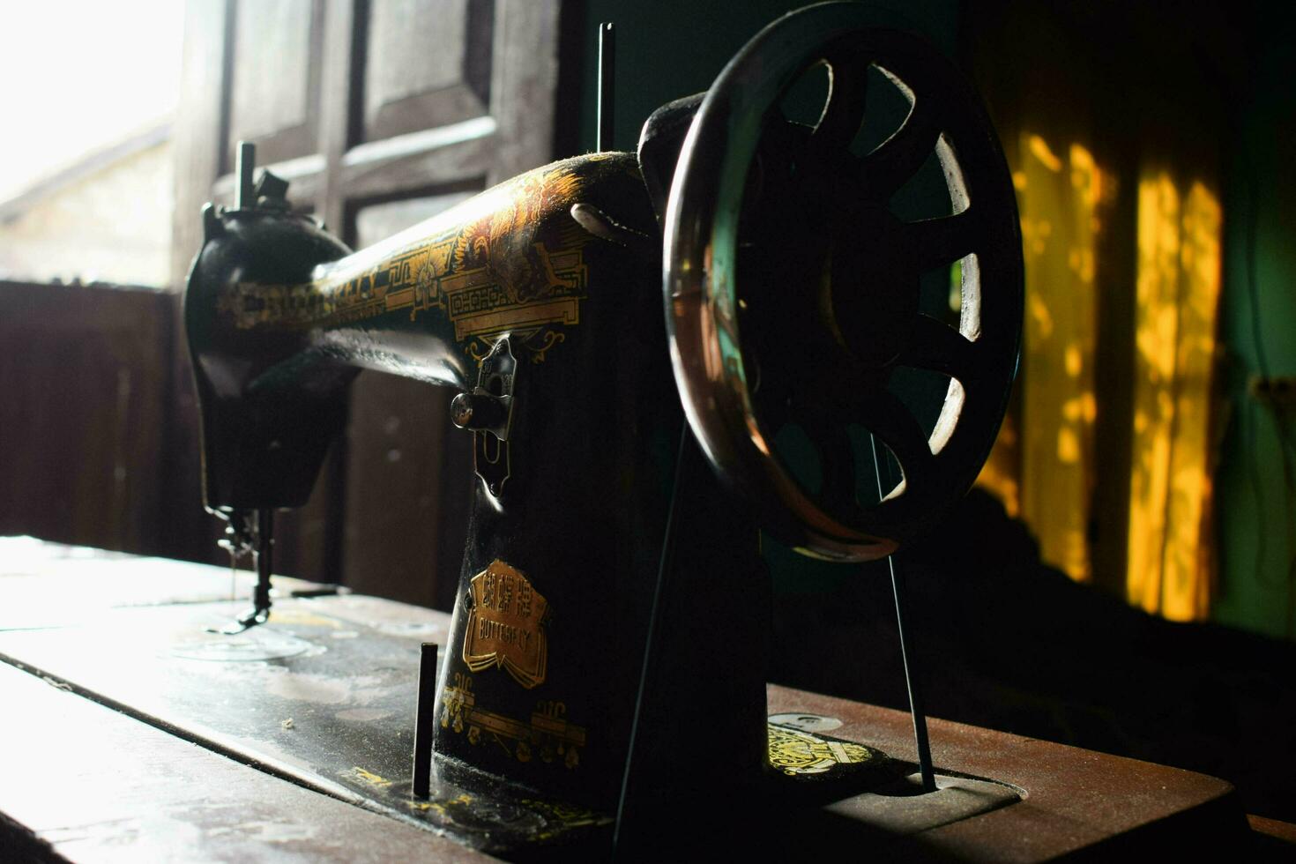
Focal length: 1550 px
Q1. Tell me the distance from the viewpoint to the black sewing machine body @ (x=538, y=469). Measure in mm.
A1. 498 millimeters

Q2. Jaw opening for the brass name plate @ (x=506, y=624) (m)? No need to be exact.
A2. 0.03 meters

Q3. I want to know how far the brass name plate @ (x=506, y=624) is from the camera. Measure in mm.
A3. 500 millimeters

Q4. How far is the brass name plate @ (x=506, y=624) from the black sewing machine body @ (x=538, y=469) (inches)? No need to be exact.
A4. 2 inches

